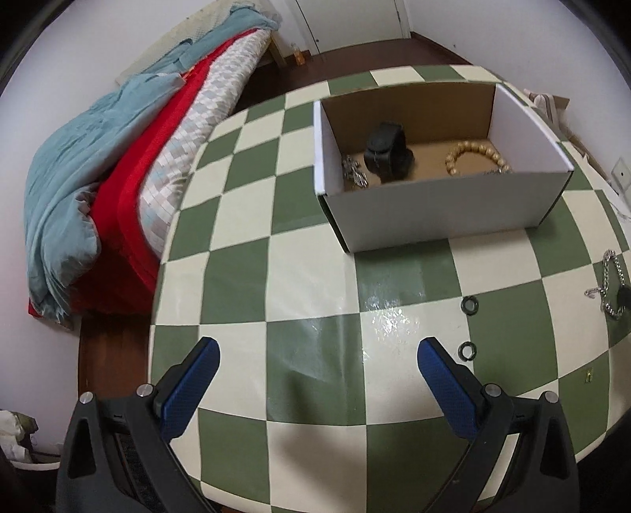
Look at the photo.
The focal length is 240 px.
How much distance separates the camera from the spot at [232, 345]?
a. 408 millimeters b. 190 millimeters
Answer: b
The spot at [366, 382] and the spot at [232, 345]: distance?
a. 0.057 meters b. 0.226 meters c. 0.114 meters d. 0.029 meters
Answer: c
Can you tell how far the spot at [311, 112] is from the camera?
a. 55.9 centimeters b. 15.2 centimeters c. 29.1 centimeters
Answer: c
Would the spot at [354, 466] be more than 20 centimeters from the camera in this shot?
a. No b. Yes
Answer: a
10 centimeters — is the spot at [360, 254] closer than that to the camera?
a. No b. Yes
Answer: a
